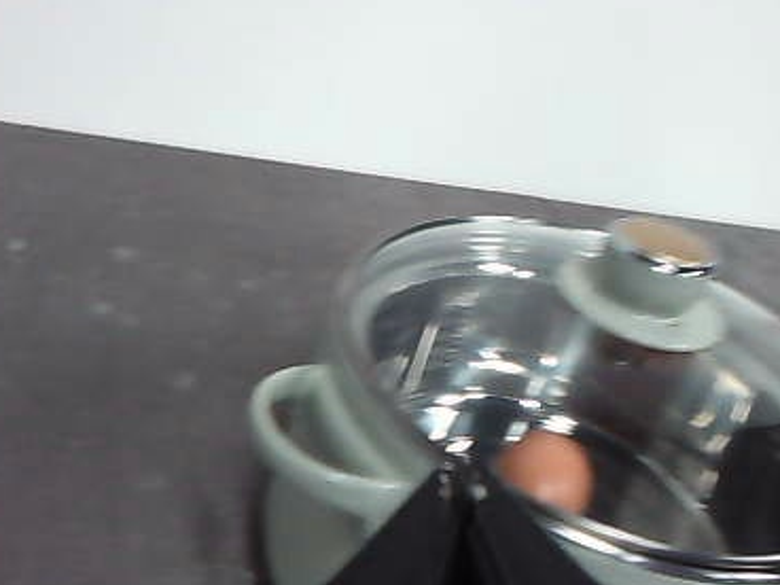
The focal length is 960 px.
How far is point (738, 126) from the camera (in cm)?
100.3
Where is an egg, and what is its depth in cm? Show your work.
Location: (547, 473)
Edges: (502, 449), (591, 485)
Apparent size = √((591 - 502)² + (485 - 449)²) = 96 px
True size ≈ 4.1 cm
Distance from the camera = focal length · true size / apparent size = 960 · 4.1 / 96 = 41.0 cm
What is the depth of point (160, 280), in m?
0.617
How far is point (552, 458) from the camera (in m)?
0.414
